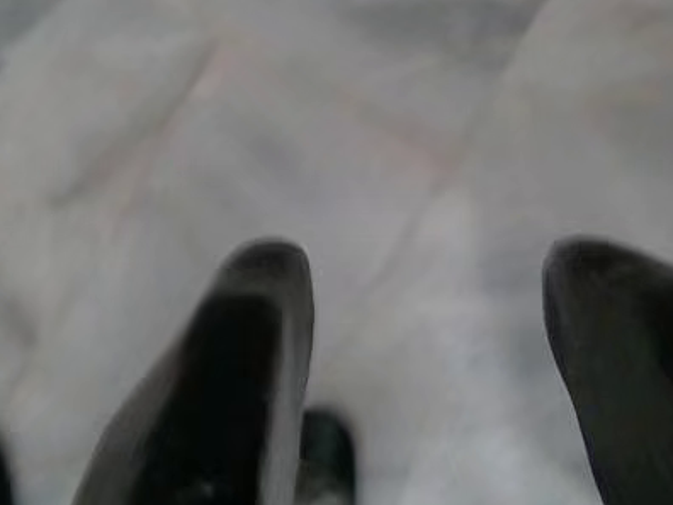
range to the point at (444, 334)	663 mm
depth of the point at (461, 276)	672 mm
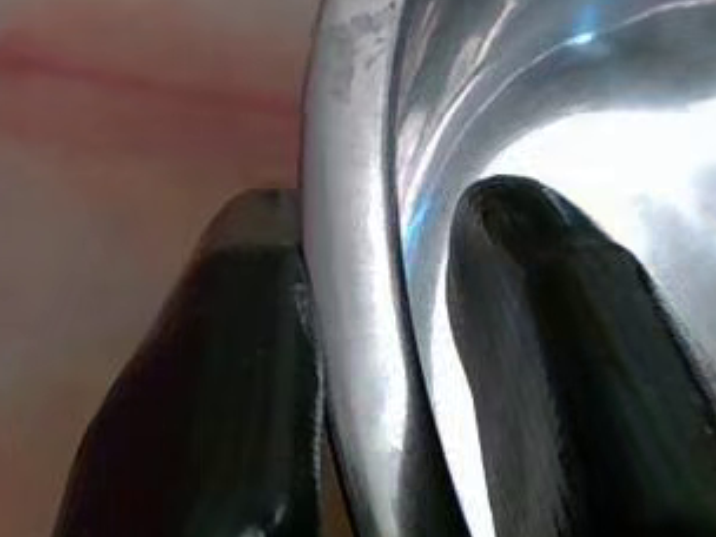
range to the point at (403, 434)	76 mm
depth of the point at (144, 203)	147 mm
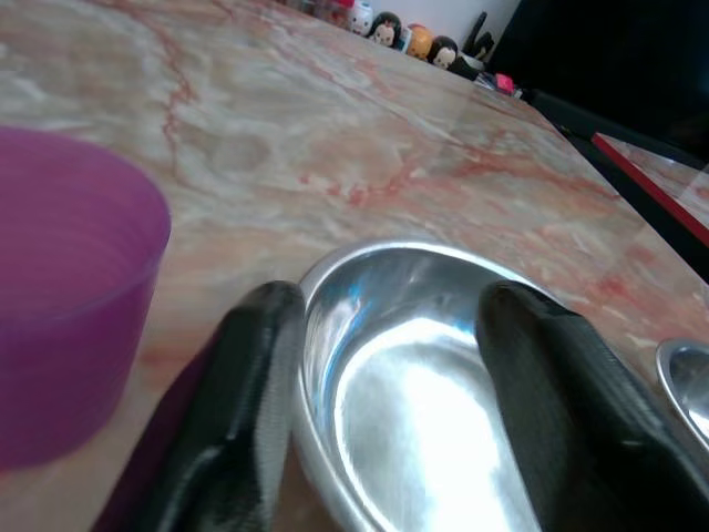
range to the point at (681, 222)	719 mm
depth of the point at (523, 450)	80 mm
